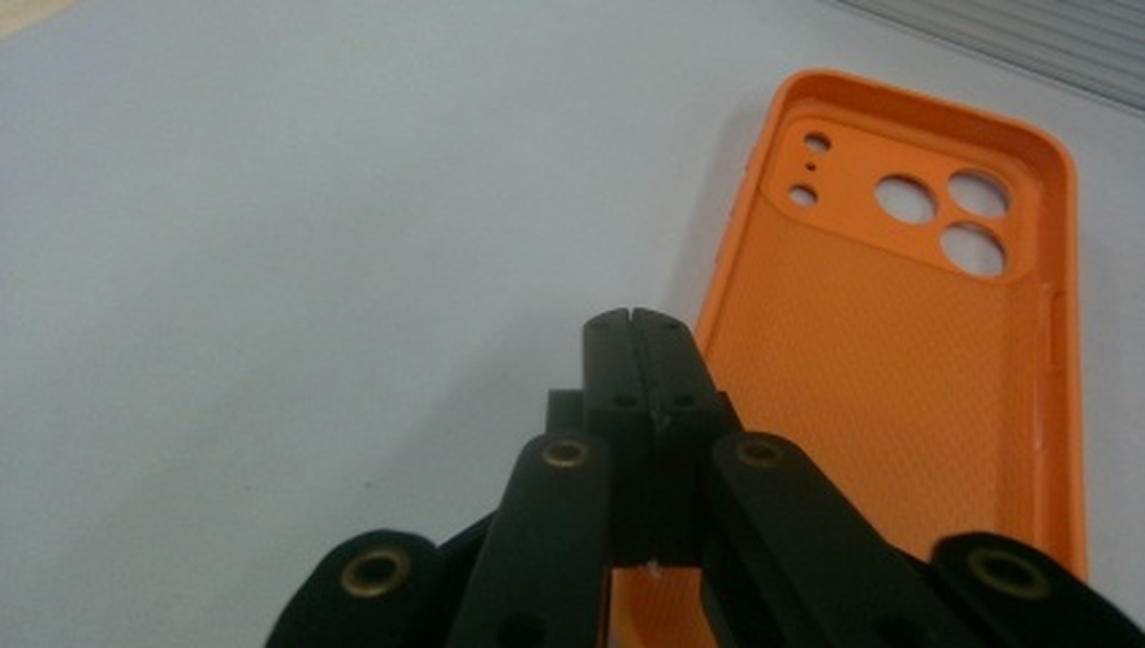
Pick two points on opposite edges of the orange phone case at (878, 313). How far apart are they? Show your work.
True size: about 8.1 cm
Edge pixels: (709, 296), (1077, 335)
Size in pixels = sqrt((1077 - 709)^2 + (335 - 296)^2) = 370 px
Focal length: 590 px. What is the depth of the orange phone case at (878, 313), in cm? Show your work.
Distance from the camera = focal length * true size / size in pixels = 590 * 8.1 / 370 = 12.9 cm
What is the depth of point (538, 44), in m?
0.180
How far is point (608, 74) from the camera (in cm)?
17.5
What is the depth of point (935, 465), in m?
0.118
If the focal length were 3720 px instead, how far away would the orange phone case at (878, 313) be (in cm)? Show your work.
Distance from the camera = focal length * true size / size in pixels = 3720 * 8.1 / 370 = 81.4 cm
